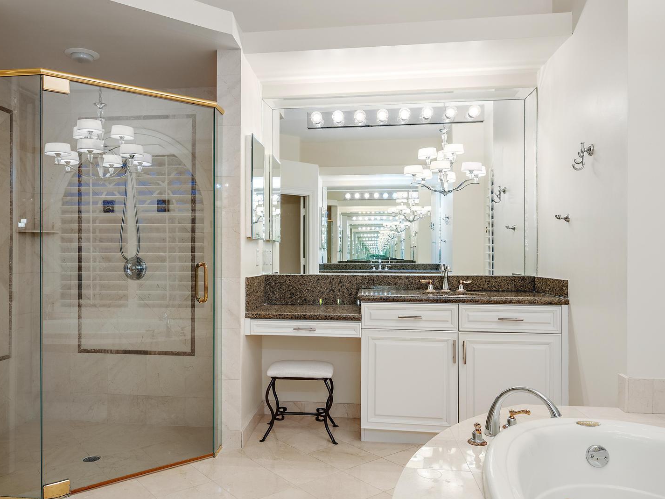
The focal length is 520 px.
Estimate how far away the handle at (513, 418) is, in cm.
207.7
